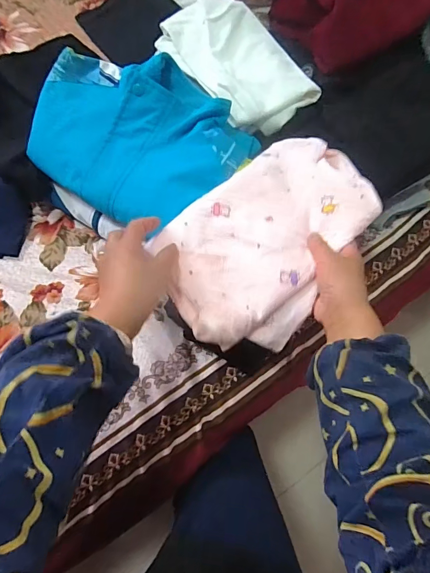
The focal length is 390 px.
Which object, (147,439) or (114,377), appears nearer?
(114,377)

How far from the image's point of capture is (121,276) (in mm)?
368

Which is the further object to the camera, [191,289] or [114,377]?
[191,289]

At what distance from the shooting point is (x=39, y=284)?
0.58m

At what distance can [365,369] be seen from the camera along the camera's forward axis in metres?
0.35

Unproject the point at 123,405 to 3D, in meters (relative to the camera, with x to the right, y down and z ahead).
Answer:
(-0.121, 0.157, 0.511)

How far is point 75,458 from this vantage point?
10.98 inches

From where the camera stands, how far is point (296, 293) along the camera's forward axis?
17.52 inches

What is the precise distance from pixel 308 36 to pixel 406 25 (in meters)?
0.19

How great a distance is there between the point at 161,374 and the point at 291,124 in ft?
1.40

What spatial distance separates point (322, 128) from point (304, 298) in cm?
30.7

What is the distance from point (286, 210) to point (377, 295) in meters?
0.22

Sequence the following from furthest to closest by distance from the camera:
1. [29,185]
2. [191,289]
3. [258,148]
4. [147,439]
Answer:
[29,185]
[258,148]
[147,439]
[191,289]

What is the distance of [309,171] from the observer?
497mm

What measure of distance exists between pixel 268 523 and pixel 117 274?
385 mm

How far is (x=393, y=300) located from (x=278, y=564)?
15.56 inches

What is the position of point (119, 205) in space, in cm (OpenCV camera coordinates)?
(-12.5, -10.6, 50.8)

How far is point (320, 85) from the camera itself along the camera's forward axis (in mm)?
641

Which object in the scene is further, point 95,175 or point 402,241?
point 402,241

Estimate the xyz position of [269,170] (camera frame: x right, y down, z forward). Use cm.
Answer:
(7.0, -14.8, 49.5)

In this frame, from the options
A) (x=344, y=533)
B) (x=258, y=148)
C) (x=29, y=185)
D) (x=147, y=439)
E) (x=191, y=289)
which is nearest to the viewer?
(x=344, y=533)

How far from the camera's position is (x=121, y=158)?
52.2 cm

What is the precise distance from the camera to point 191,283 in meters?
0.44
